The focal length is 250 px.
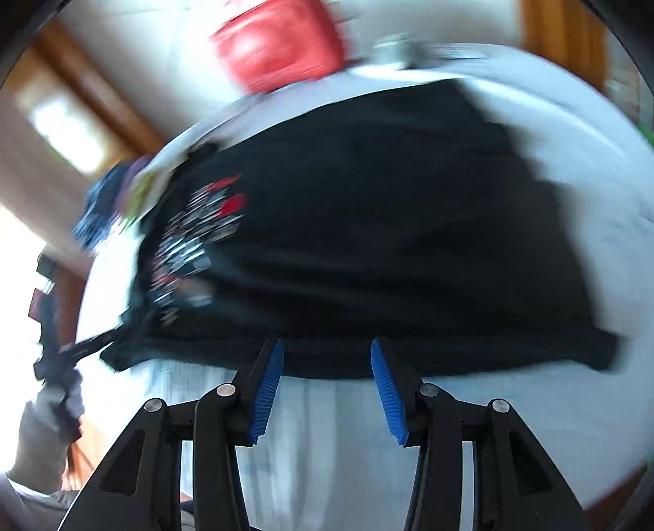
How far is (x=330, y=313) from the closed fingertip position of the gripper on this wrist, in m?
0.07

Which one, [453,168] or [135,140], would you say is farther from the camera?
[135,140]

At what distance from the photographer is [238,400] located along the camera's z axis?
0.07m

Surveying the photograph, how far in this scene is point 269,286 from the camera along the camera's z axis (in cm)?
23.1

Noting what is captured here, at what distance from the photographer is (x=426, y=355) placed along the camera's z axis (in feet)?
0.51

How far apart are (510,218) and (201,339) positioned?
319 millimetres

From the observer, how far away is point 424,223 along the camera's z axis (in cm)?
19.8

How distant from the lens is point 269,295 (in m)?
0.23

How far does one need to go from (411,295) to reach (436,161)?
145 mm

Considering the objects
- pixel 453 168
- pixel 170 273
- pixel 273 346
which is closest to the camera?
pixel 273 346

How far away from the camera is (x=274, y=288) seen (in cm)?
22.8

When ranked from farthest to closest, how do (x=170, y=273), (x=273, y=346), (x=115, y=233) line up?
(x=115, y=233)
(x=170, y=273)
(x=273, y=346)

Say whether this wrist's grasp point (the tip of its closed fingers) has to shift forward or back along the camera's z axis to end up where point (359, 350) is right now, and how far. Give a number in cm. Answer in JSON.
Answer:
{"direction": "forward", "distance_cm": 4.7}

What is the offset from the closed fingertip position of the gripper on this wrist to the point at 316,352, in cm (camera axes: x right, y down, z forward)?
(-0.8, 2.2, 5.8)

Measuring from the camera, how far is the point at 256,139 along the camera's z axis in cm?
37.0

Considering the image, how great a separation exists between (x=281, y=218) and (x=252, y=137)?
0.23m

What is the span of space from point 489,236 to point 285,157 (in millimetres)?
264

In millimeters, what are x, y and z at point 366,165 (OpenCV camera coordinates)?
(44, -118, 250)

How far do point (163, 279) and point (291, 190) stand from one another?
21.5 cm

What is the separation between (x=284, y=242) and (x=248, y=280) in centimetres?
5.2

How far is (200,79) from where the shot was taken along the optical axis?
62.0 centimetres

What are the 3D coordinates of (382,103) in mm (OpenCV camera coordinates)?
(80, -243, 289)

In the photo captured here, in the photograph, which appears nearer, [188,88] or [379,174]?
[379,174]

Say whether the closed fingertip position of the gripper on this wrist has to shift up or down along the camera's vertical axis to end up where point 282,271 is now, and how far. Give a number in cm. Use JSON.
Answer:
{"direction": "up", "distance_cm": 4.1}

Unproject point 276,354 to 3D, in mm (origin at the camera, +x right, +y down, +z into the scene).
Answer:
(-21, 33, 103)

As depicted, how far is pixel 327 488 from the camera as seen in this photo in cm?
13.6

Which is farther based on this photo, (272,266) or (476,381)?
(272,266)
